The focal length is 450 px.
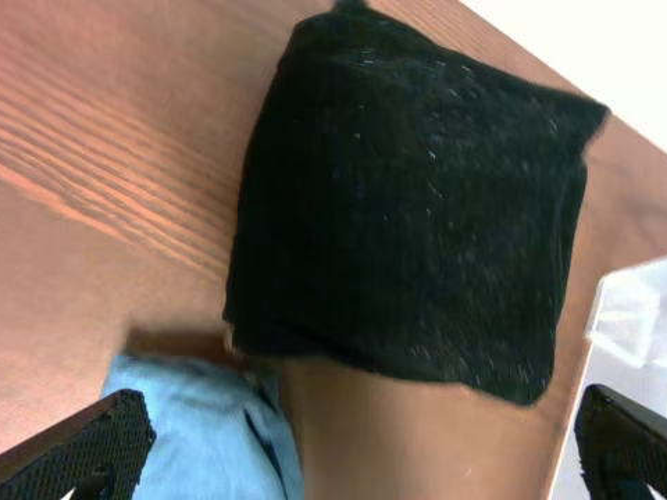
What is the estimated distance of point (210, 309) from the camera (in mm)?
318

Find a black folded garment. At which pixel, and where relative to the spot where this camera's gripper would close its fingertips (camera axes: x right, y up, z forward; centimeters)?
[418, 209], offset (5.9, 6.3, 22.9)

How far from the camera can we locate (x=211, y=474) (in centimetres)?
24.3

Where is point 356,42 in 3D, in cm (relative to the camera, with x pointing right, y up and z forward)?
(1.7, 15.1, 32.7)

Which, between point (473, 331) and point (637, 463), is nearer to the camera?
point (637, 463)

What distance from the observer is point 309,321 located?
0.288 m

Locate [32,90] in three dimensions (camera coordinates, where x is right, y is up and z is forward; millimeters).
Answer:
(-202, 107, 309)

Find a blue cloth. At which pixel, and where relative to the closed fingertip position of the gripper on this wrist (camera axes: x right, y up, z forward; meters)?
(204, 425), offset (-0.071, -0.059, 0.146)

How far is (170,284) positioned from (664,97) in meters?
0.508

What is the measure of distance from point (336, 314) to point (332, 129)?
0.127 meters

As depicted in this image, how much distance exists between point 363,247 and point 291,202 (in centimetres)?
5.8

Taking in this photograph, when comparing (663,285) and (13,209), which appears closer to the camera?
(13,209)

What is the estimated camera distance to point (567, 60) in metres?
0.457

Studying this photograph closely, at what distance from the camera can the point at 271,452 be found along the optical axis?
0.248 metres

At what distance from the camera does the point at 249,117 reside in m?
0.354

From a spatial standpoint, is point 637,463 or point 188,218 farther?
point 188,218

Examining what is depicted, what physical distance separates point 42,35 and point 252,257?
0.702 ft

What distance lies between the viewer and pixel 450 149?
331 millimetres

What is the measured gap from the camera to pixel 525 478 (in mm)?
372
